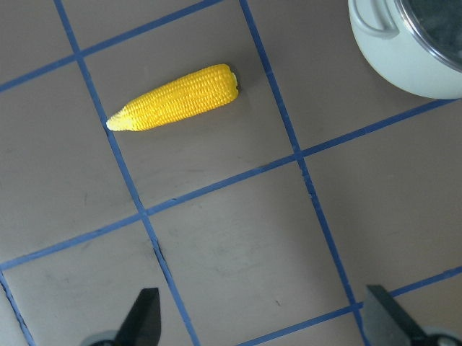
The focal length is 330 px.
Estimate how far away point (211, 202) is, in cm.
47.8
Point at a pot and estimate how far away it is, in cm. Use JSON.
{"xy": [409, 39], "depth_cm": 32.7}
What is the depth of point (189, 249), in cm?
48.6
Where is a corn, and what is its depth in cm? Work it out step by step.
Pixel: (206, 89)
Endpoints: (107, 126), (235, 78)
Apparent size = sqrt((235 - 107)^2 + (126 - 78)^2) = 137 px
Physical size ≈ 18.3 cm
Depth = focal length * physical size / apparent size = 330 * 18.3 / 137 = 44.1 cm
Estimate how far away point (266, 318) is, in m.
0.49
